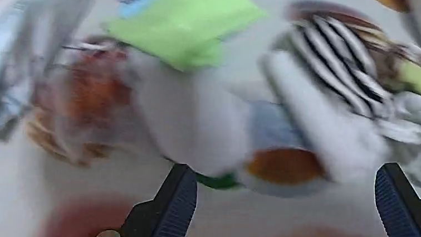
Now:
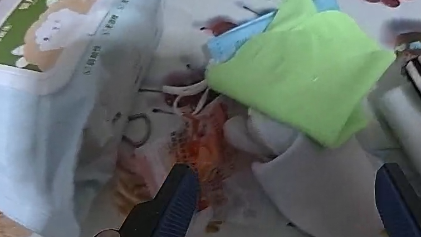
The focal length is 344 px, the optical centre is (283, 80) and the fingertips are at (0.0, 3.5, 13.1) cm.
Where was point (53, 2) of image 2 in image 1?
out of view
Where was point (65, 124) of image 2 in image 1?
out of view
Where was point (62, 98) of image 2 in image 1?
out of view
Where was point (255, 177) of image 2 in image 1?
[138, 111]
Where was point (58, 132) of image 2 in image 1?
out of view
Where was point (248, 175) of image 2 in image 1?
[132, 110]
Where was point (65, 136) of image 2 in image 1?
out of view
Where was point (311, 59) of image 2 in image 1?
[186, 11]
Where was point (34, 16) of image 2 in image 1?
out of view
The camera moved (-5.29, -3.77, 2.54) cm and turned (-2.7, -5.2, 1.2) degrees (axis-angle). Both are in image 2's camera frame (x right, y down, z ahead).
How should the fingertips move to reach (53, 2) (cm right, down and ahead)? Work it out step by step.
Match in image 1: out of view, so can't triangulate
Estimated depth ≈ 14.6 cm
Right of the camera ≈ -12.0 cm
Down from the camera ≈ -4.1 cm
From the fingertips = (right, down, depth) − fingertips = (-12.0, -4.1, 14.6) − (0.0, 3.5, 13.1) = (-12.0, -7.6, 1.5) cm
Between the fingers? no
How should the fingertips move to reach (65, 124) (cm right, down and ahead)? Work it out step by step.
Match in image 1: out of view, so can't triangulate
Estimated depth ≈ 11.8 cm
Right of the camera ≈ -8.8 cm
Down from the camera ≈ 1.8 cm
From the fingertips = (right, down, depth) − fingertips = (-8.8, 1.8, 11.8) − (0.0, 3.5, 13.1) = (-8.8, -1.7, -1.3) cm
Between the fingers? no
